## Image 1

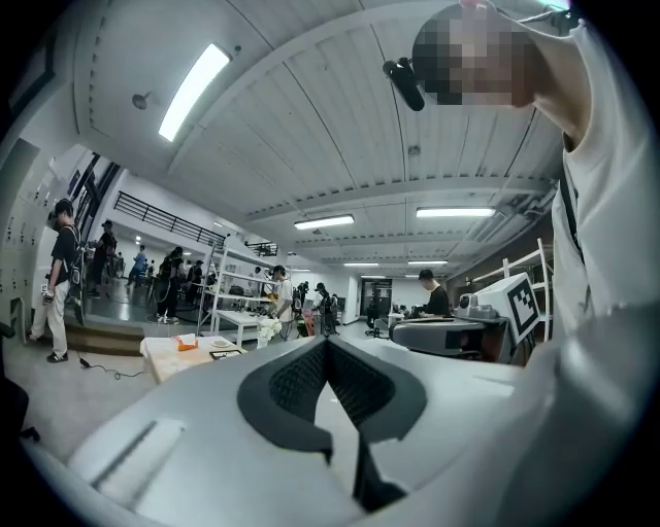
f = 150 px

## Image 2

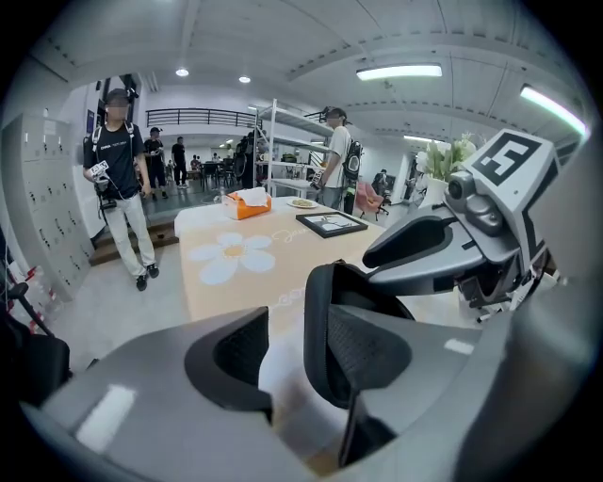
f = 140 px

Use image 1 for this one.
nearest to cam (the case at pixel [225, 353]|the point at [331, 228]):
The case at pixel [225, 353].
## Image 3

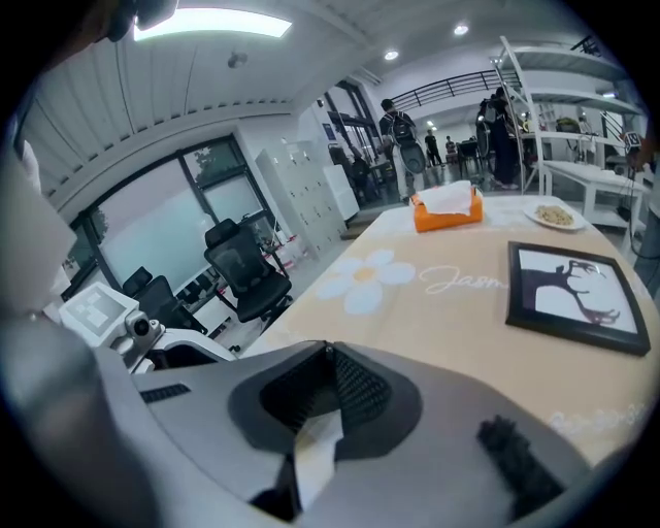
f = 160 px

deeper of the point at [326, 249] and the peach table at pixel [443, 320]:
The point at [326, 249].
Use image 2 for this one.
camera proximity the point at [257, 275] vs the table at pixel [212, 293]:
The table at pixel [212, 293].
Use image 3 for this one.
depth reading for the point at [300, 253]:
2.47 meters.
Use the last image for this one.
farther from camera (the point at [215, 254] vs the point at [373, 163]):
The point at [373, 163].
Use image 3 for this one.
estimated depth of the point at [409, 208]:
0.49 meters.
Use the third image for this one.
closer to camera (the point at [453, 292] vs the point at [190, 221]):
The point at [453, 292].
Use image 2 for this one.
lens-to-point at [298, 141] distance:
2.25 meters.
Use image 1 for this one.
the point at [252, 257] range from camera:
3.12 meters.
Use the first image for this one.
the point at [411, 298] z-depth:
4.74 meters.
